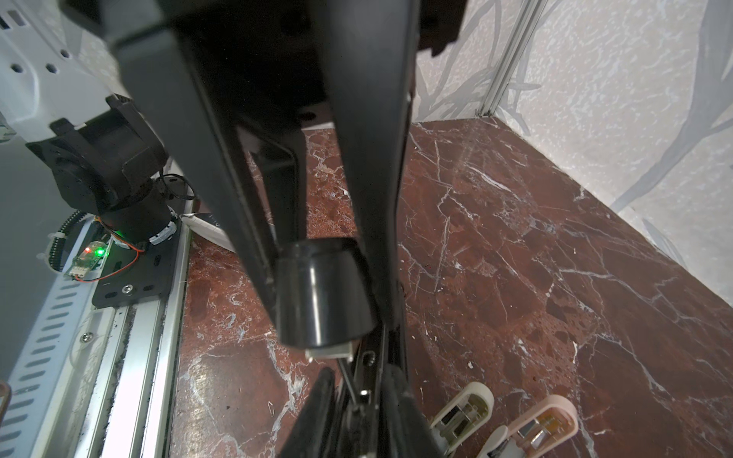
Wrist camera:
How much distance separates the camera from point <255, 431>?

22.7 cm

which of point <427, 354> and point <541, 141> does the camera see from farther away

point <541, 141>

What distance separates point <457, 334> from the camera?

30.1 cm

